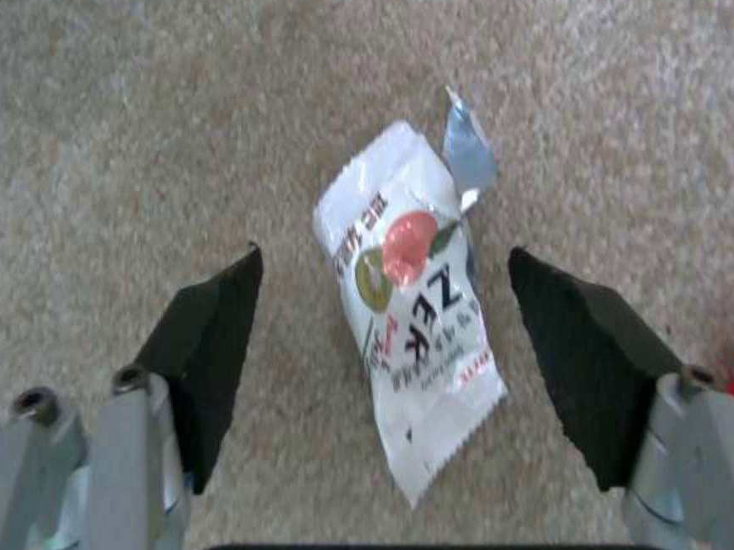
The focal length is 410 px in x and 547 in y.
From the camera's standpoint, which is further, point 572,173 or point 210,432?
point 572,173

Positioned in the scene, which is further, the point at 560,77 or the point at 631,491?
the point at 560,77

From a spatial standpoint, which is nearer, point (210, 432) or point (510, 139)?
point (210, 432)

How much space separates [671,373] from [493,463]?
0.225 ft

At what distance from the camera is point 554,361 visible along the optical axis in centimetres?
11.5

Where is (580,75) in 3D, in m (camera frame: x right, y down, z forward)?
(0.081, -0.057, 0.156)

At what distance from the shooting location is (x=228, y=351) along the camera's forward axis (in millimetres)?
107

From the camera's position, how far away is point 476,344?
126mm

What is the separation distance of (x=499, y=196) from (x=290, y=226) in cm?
7.7

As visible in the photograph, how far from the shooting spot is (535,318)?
124mm

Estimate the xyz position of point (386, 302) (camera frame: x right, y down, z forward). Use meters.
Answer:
(0.006, 0.006, 0.124)

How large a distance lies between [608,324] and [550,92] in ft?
0.278

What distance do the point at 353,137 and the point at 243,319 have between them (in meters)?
0.066

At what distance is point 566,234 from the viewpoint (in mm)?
151

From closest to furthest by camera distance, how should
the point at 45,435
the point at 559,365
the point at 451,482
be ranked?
the point at 45,435, the point at 559,365, the point at 451,482

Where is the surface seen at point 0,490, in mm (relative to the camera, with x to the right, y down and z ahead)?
(-59, 26, 63)

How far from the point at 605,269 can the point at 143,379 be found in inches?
5.93

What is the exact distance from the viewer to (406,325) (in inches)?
4.88

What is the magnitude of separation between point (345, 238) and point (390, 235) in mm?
14

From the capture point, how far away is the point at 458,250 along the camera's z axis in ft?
0.409

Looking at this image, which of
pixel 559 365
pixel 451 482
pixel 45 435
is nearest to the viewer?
pixel 45 435

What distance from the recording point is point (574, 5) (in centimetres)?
15.9

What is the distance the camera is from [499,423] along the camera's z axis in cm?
14.3
